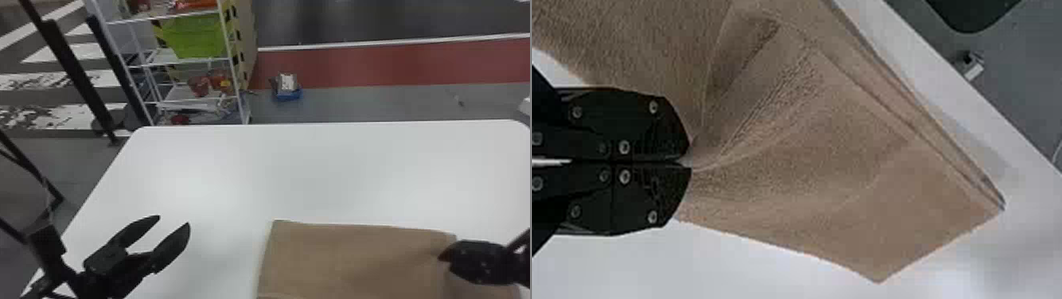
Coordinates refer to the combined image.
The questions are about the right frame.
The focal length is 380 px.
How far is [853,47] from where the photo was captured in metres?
0.265

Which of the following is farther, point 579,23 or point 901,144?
point 901,144

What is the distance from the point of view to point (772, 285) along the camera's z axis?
484 mm

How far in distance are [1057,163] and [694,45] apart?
1629 millimetres

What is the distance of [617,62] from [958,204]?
1.058 feet

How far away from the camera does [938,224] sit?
0.385 m

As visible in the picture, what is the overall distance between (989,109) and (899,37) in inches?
4.51

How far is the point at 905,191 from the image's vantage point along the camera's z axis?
35.1 cm

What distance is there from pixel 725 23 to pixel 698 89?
5.2 centimetres

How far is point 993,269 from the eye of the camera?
48.3cm

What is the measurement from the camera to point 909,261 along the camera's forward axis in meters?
0.427

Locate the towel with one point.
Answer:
(834,152)

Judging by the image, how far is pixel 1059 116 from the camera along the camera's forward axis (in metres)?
1.303

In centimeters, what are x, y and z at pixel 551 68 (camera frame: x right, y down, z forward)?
(-17.6, -5.8, 28.0)

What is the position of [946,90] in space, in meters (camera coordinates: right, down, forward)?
(0.127, -0.050, 0.314)

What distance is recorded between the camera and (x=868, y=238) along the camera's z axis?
0.394m

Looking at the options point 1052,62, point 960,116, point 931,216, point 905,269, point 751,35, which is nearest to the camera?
point 751,35

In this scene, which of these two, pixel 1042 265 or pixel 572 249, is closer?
pixel 572 249
